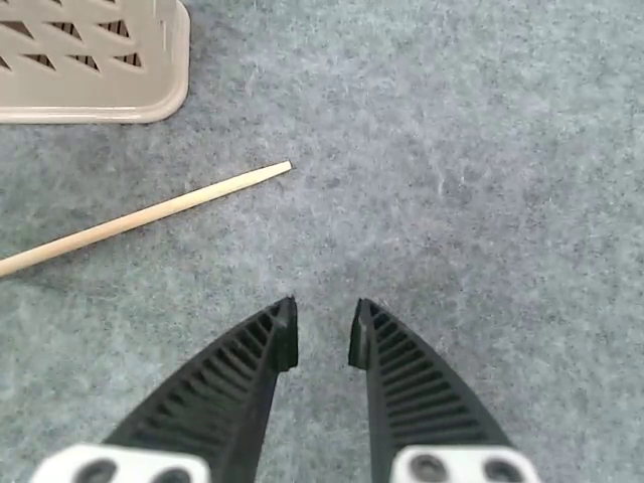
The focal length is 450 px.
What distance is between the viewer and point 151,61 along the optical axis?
17.6cm

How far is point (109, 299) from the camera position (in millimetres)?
172

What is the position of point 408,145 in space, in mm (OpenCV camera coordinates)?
(34, -44, 206)

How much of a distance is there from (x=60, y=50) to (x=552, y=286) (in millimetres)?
208

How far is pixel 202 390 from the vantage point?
0.092 meters

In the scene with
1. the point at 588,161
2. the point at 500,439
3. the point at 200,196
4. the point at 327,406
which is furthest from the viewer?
the point at 588,161

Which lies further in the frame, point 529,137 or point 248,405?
point 529,137

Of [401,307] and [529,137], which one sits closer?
[401,307]

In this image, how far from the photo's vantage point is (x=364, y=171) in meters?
0.201

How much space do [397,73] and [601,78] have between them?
105mm

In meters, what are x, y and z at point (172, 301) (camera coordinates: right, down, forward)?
(-0.061, 0.023, 0.175)

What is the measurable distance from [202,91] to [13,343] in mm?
127

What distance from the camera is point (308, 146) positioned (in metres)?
0.203

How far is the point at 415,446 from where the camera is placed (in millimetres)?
82

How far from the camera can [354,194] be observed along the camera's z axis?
0.197m

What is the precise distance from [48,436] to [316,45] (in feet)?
0.645

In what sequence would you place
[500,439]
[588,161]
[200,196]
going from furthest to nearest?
[588,161]
[200,196]
[500,439]

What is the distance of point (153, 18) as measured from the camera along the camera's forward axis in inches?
6.51

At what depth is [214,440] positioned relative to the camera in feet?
0.265

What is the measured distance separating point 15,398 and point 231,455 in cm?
12.3

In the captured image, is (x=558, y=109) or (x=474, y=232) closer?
(x=474, y=232)

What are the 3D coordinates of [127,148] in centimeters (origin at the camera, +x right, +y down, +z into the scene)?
(-8.7, -4.0, 19.4)

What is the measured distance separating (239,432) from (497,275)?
137 mm
